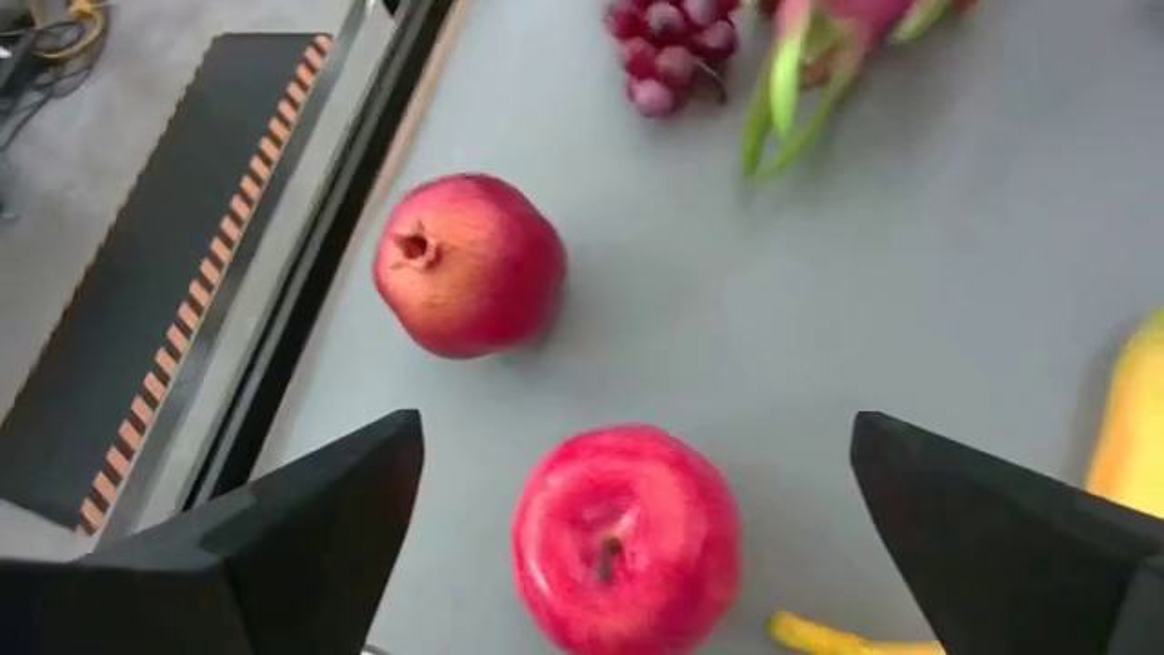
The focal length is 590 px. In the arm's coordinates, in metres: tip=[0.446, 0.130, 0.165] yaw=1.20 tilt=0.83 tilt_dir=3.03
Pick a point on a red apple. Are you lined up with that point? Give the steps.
Red apple: pixel (624, 535)
Spot straight below the gripper: (688, 501)
Offset right in the image ~ -0.019 m
Offset up in the image ~ -0.009 m
Image right, in the arm's axes = (cos(yaw), sin(yaw)) = (cos(1.20), sin(1.20)) = (0.362, 0.932)
Image up, in the arm's axes = (-sin(yaw), cos(yaw)) = (-0.932, 0.362)
Move = offset right * image right + offset up * image up = -0.019 * (0.362, 0.932) + (-0.009) * (-0.932, 0.362) = (0.002, -0.021) m
Target = tip + move = (0.446, 0.130) + (0.002, -0.021) = (0.448, 0.109) m
Distance to move = sqrt(0.002**2 + (-0.021)**2) = 0.021 m
Lined up (within 0.02 m)? 0.021 >= 0.02, so no
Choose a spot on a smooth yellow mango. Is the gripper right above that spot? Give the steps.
Smooth yellow mango: pixel (1124, 475)
Spot straight below the gripper: (688, 501)
Offset right in the image ~ 0.133 m
Offset up in the image ~ 0.010 m
Image right, in the arm's axes = (cos(yaw), sin(yaw)) = (cos(1.20), sin(1.20)) = (0.362, 0.932)
Image up, in the arm's axes = (-sin(yaw), cos(yaw)) = (-0.932, 0.362)
Move = offset right * image right + offset up * image up = 0.133 * (0.362, 0.932) + 0.010 * (-0.932, 0.362) = (0.039, 0.128) m
Target = tip + move = (0.446, 0.130) + (0.039, 0.128) = (0.485, 0.258) m
Distance to move = sqrt(0.039**2 + 0.128**2) = 0.134 m
Lined up (within 0.02 m)? 0.134 >= 0.02, so no
